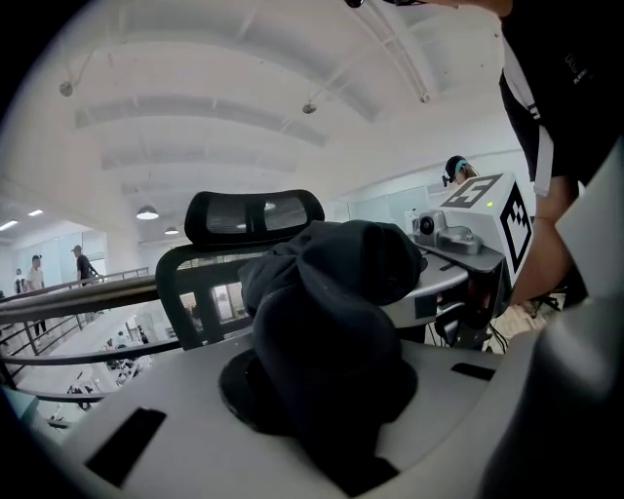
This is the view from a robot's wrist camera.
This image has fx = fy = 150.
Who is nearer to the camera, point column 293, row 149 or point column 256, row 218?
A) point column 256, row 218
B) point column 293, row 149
A) point column 256, row 218
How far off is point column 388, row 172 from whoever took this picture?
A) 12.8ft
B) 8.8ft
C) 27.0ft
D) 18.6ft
B) 8.8ft
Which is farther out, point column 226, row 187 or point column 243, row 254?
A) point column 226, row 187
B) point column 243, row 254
A) point column 226, row 187
